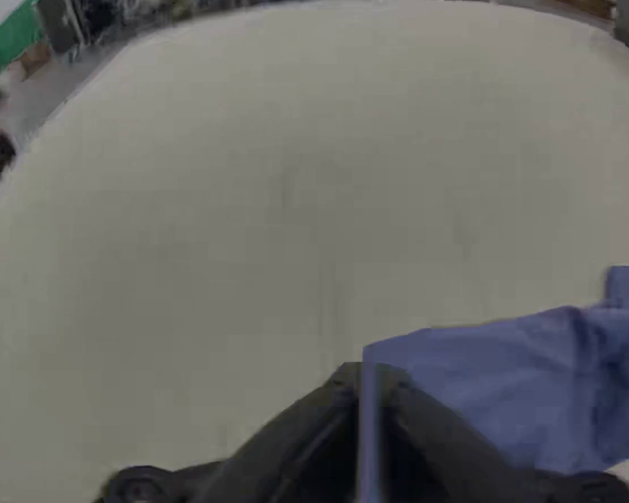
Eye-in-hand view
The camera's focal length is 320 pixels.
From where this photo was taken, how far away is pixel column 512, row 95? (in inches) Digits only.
16.9
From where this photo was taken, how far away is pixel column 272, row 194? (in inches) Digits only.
14.7
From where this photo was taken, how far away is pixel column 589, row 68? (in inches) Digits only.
18.7
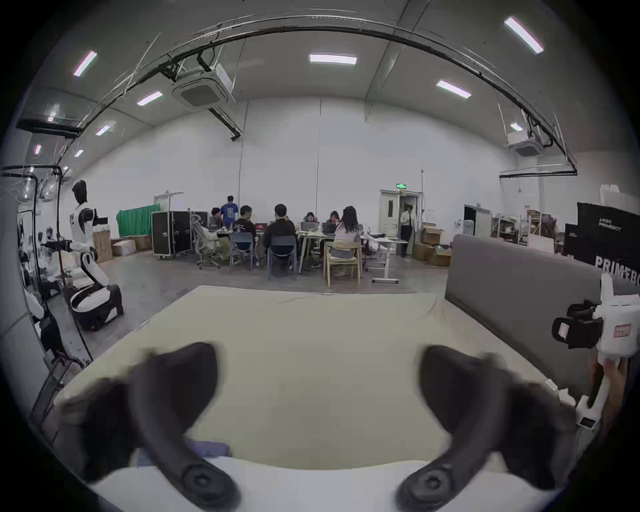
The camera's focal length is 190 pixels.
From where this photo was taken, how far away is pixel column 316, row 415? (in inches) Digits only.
16.9
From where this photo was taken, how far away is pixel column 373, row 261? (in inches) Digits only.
199.5
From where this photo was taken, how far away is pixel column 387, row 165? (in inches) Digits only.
220.3
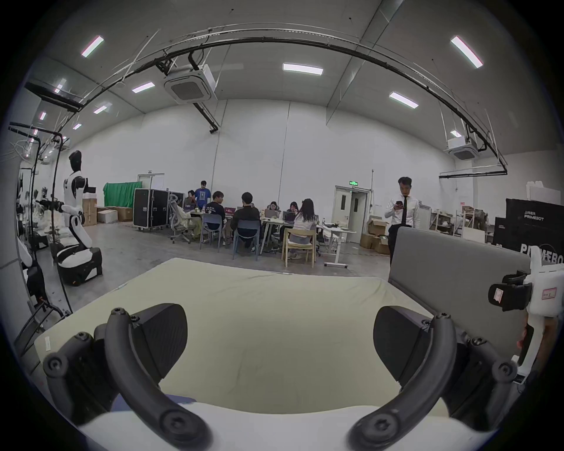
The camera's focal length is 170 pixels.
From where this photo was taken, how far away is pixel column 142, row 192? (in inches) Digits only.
147.6
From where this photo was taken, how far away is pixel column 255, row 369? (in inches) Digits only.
16.8
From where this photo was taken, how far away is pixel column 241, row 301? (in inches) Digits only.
34.5
